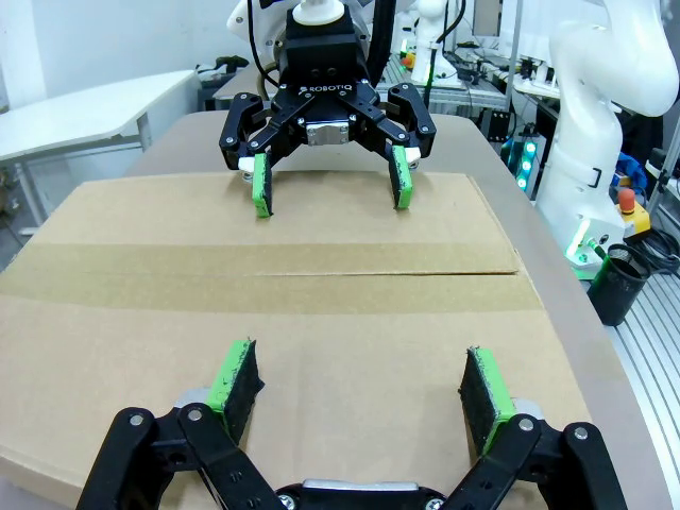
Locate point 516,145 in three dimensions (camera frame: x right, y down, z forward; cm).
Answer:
(90.7, -59.3, 178.8)

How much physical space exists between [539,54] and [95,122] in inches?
68.14

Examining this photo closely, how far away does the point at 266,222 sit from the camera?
0.240m

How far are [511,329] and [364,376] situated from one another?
7.2 cm

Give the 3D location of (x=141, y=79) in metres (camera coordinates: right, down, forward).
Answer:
(-0.697, -0.635, 1.127)

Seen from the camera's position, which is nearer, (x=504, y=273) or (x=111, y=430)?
(x=111, y=430)

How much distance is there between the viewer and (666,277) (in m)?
0.570

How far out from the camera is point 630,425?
22.0cm

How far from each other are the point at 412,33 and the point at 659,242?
1.800 meters

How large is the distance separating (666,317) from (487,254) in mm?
564

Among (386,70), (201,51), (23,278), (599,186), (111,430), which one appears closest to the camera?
(111,430)

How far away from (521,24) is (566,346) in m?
1.593

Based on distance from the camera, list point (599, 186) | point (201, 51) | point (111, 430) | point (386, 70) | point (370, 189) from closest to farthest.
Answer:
point (111, 430)
point (370, 189)
point (599, 186)
point (386, 70)
point (201, 51)

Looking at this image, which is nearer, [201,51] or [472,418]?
[472,418]

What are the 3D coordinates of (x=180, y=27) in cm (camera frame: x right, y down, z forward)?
(-111.4, -161.8, 217.7)

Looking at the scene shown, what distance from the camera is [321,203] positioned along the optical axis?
0.256m

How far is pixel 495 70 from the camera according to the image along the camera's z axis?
1.592 metres

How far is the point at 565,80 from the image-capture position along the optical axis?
1.569 feet

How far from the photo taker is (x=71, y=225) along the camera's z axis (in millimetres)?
230

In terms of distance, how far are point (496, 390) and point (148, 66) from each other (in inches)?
100.34

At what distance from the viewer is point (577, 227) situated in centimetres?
54.7

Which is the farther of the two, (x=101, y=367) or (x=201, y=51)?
(x=201, y=51)

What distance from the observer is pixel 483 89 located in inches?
55.87
